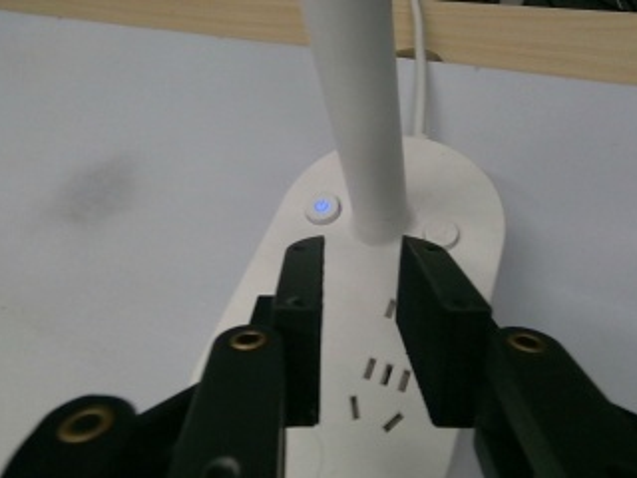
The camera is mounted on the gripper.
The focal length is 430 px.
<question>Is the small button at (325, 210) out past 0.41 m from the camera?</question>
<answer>no</answer>
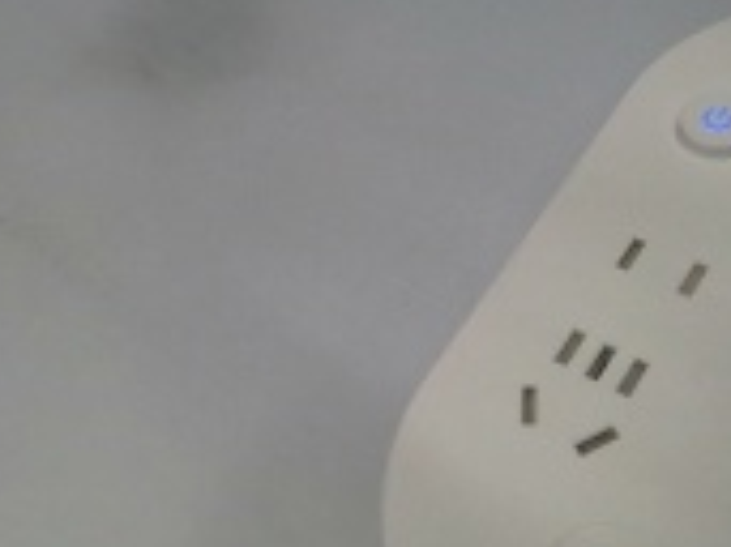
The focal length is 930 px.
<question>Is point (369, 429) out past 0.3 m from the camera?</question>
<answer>no</answer>
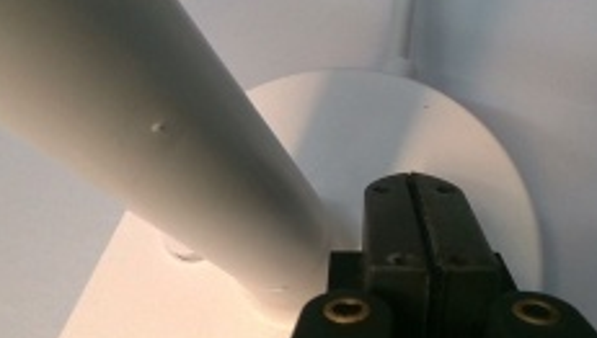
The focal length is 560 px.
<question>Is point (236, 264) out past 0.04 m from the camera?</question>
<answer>yes</answer>
